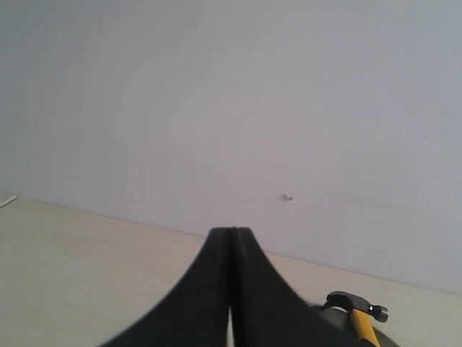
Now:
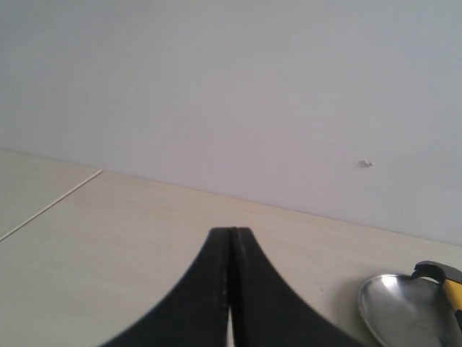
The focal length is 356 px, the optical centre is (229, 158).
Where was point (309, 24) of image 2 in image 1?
[238, 66]
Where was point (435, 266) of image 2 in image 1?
[344, 295]
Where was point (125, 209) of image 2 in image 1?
[40, 240]
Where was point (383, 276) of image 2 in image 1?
hidden
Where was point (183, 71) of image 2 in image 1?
[113, 99]
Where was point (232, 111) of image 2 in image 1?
[162, 141]
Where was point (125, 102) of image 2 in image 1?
[48, 126]
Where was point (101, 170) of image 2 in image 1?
[16, 197]
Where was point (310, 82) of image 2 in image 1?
[238, 119]
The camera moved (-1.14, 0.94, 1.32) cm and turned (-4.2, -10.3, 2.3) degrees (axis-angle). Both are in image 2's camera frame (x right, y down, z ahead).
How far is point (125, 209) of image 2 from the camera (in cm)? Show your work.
In image 1: (40, 240)
Lens distortion: small
Without the rotation = (40, 240) rotated by (4.2, 10.3, -2.3) degrees = (120, 214)
Shift in x = 120 − 125 = -5 px, too small to triangulate
Estimated depth ≈ 61.1 cm
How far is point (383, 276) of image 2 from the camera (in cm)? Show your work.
In image 1: hidden, so can't triangulate
Estimated depth ≈ 51.5 cm
